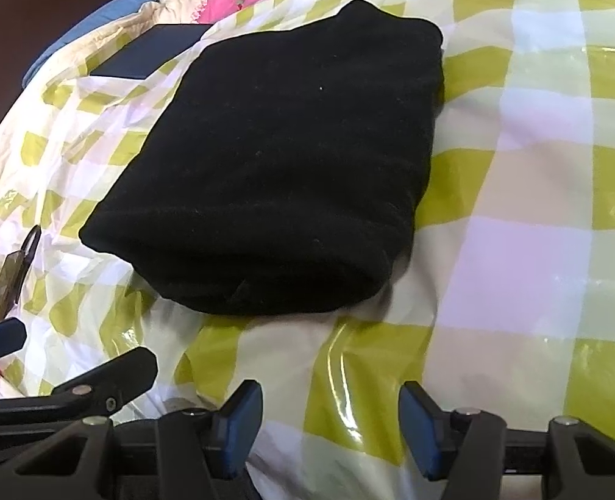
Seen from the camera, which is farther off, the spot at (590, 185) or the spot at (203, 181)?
Comparing the spot at (203, 181) and the spot at (590, 185), the more distant object is the spot at (203, 181).

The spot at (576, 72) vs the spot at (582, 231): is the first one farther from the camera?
yes

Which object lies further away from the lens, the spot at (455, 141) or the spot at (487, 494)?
For the spot at (455, 141) versus the spot at (487, 494), the deeper object is the spot at (455, 141).

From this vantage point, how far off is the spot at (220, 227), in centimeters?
The distance from the camera to the spot at (220, 227) is 20.8 cm.

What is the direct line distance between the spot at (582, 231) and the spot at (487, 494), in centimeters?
Measured point to point, the spot at (582, 231) and the spot at (487, 494) are 13.8 cm apart.

